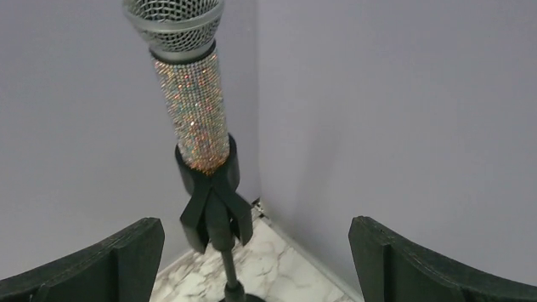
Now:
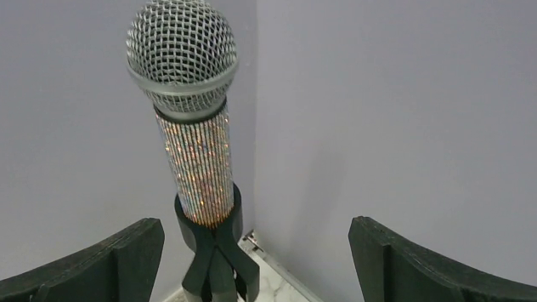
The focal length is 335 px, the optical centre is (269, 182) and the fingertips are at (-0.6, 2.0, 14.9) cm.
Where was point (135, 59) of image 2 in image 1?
out of view
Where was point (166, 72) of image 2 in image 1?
[156, 10]
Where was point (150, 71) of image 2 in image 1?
[142, 10]
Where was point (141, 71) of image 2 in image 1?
[134, 10]
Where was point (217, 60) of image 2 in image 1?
out of view
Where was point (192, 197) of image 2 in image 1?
[188, 142]
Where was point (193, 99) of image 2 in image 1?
[182, 38]
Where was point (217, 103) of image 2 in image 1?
[206, 44]
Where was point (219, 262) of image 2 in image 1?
[214, 202]
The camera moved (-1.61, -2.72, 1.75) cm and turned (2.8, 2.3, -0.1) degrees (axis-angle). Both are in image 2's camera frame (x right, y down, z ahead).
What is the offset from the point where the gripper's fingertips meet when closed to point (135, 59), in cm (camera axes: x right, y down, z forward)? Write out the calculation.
Match in image 1: out of view, so can't triangulate
Depth by eye ≈ 14.0 cm
Right of the camera = (x - centre x) · depth / focal length = (135 - 269) · 14.0 / 335 = -5.6 cm
Down from the camera = (y - centre y) · depth / focal length = (59 - 182) · 14.0 / 335 = -5.1 cm
From the fingertips = (right, down, depth) - fingertips = (-5.6, -5.1, 14.0) - (-0.6, 2.0, 14.9) = (-5.0, -7.1, -0.9) cm
Would closing now pinch that exact spot? no
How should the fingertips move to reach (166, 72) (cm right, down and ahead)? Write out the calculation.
Match in image 1: (156, 10)
Lens distortion: small
Corrected for the turn = (156, 10) rotated by (-2.8, -2.3, 0.1) degrees = (144, 28)
Shift in y = 28 - 72 = -44 px
Pixels from centre = 28 - 182 = -154 px
Depth = (focal length · move down - pixels from centre · move ahead) / shift = (335 · (-2.72) - (-154) · 1.75) / (-44) = (-911.2 - (-269.5)) / (-44) = -641.7 / (-44) = 14.6 cm
Right of the camera = (x - centre x) · depth / focal length = (166 - 269) · 14.6 / 335 = -4.5 cm
Down from the camera = (y - centre y) · depth / focal length = (72 - 182) · 14.6 / 335 = -4.8 cm
From the fingertips = (right, down, depth) - fingertips = (-4.5, -4.8, 14.6) - (-0.6, 2.0, 14.9) = (-3.9, -6.8, -0.3) cm
Would closing now pinch that exact spot? no
